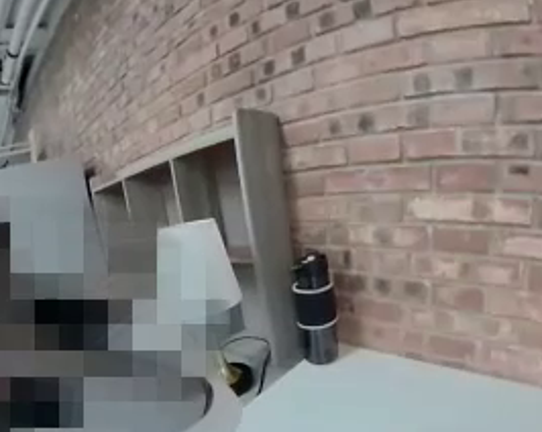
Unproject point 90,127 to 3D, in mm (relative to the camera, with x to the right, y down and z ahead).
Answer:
(-917, -490, 1606)

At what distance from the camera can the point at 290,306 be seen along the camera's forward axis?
753 mm

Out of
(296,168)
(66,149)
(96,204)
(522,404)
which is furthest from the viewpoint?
(66,149)

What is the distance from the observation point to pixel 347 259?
68.7 centimetres

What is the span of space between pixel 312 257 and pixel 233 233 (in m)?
0.350

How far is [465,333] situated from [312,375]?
1.125 ft

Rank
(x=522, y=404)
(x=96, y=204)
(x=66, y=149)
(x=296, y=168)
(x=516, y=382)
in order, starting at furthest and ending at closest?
(x=66, y=149)
(x=96, y=204)
(x=296, y=168)
(x=516, y=382)
(x=522, y=404)

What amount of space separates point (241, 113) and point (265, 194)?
0.180 metres

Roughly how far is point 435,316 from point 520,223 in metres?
0.252

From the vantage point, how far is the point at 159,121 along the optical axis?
1.131 meters

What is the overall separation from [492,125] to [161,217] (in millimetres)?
1010

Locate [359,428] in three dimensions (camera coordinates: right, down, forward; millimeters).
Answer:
(141, 349, 415)

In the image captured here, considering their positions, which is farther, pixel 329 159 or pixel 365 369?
pixel 329 159

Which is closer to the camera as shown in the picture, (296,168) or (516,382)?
(516,382)

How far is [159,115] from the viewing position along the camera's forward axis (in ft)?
3.693

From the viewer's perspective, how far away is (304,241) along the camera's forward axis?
76.7cm

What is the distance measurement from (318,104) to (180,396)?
67.6 cm

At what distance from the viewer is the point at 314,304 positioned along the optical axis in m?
0.617

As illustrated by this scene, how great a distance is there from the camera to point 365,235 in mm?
648

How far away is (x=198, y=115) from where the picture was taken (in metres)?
0.977

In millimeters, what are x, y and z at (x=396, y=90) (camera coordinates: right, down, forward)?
(223, -247, 572)

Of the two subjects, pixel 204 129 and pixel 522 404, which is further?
pixel 204 129

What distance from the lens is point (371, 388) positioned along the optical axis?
0.521m
